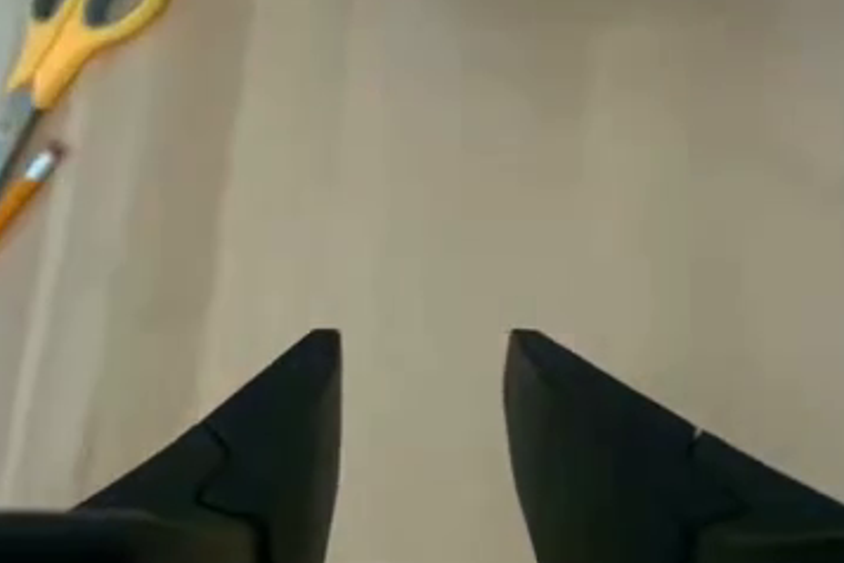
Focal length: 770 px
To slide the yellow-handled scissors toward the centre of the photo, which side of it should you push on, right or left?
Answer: left
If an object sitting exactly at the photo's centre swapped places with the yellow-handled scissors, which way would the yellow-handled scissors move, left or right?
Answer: right
